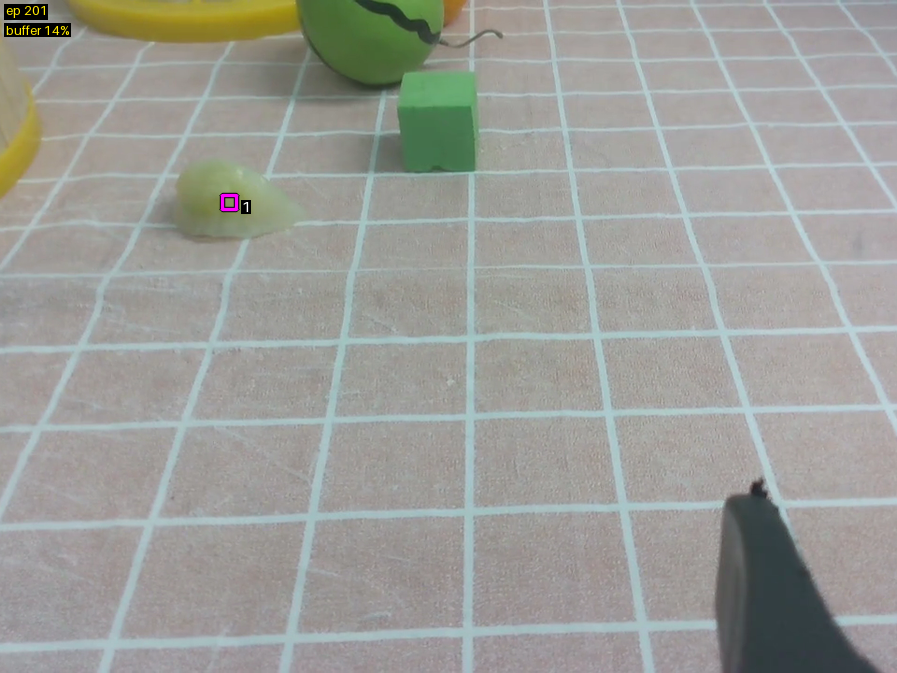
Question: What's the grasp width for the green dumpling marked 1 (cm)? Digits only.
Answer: 3.2

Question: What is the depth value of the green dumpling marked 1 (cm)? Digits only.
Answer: 37.1

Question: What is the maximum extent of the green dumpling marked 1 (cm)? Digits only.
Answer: 5.1

